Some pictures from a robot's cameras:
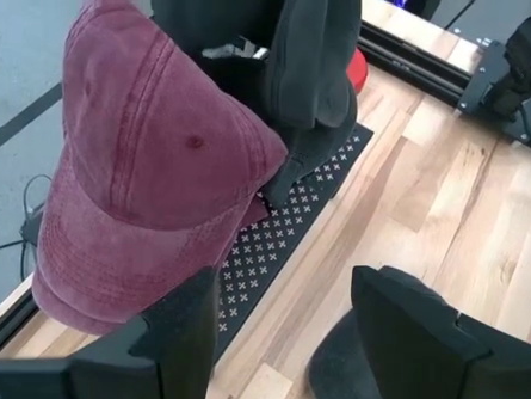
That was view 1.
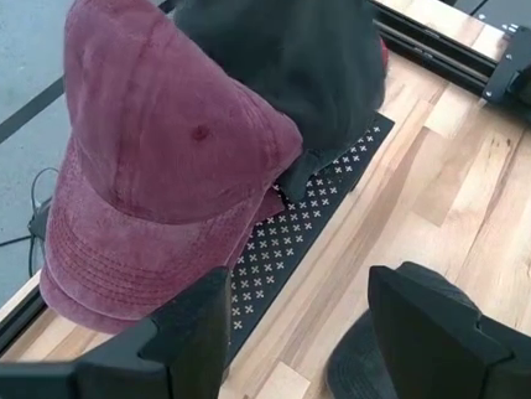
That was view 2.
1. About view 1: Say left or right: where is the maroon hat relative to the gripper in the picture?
left
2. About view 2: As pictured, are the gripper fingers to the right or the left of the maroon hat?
right
